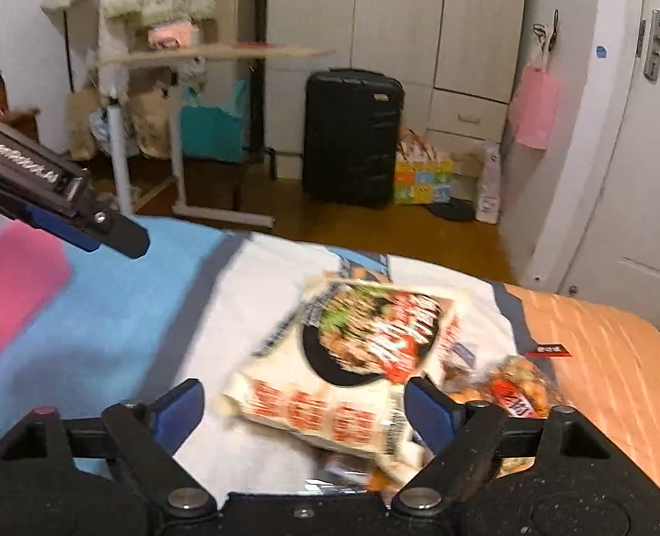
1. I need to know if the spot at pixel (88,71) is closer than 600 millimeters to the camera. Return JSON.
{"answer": false}
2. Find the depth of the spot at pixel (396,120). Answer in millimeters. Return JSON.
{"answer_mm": 1348}
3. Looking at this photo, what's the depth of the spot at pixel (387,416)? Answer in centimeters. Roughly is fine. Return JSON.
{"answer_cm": 22}
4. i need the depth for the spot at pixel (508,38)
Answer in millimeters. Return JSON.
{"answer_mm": 1296}
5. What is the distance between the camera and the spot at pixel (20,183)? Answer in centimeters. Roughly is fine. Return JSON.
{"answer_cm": 11}
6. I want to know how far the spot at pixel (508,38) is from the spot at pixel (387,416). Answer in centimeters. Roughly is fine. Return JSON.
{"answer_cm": 165}
